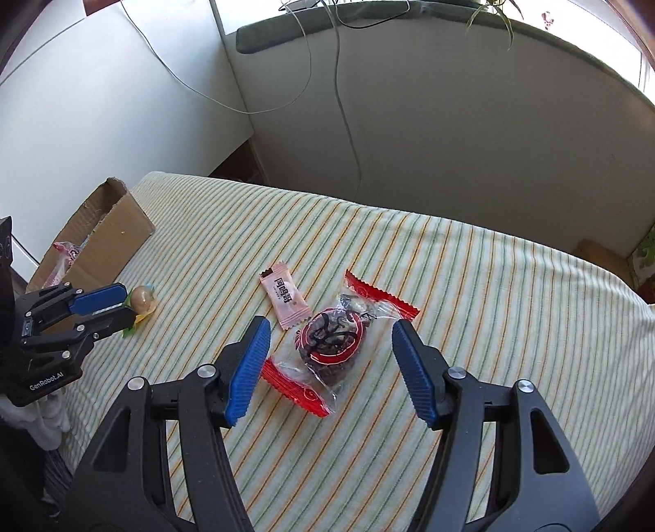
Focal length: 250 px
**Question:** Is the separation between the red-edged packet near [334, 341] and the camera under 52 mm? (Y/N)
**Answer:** N.

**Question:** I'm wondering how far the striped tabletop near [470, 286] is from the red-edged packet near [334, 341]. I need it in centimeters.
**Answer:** They're about 9.9 cm apart.

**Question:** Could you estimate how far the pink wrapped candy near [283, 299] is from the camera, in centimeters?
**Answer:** 16.6 cm.

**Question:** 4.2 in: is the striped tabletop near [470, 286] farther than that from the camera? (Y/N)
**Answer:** Y.

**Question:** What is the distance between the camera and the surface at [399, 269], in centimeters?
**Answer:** It's roughly 16.9 cm from the lens.

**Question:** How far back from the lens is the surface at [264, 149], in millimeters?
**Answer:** Maybe 666 mm.

